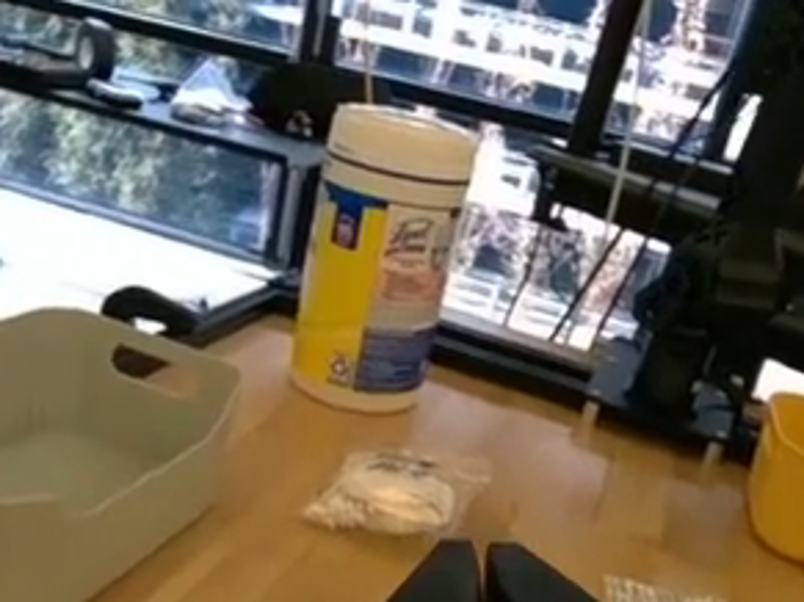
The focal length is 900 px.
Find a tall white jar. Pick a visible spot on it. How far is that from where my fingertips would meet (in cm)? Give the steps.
Where the fingertips would meet: pixel (475, 579), depth ≈ 11.0 cm
Tall white jar: pixel (379, 252), depth ≈ 62.4 cm
Forward = object depth - fingertip depth = 62.4 - 11.0 = 51.4 cm
Right of the fingertips ≈ -1.9 cm
Down from the fingertips ≈ -13.8 cm
Straight-line distance = √(forward² + right² + down²) = √(51.4² + (-1.9)² + (-13.8)²) = 53.3 cm
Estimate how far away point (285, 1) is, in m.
3.29
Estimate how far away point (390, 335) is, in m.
0.65
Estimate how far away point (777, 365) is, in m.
1.05
